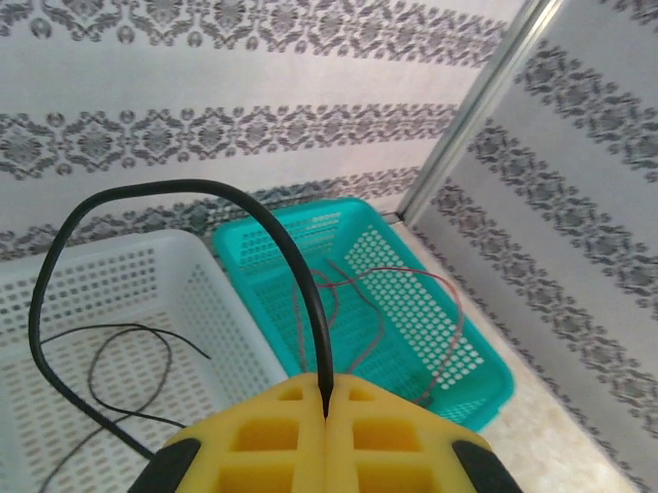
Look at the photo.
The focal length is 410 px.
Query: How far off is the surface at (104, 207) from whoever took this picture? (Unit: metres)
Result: Depth: 0.453 metres.
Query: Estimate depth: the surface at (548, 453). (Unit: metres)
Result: The surface at (548, 453) sits about 0.565 metres away.
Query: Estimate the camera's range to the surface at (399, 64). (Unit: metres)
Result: Approximately 0.535 metres.
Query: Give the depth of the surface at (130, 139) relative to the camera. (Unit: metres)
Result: Depth: 0.407 metres.
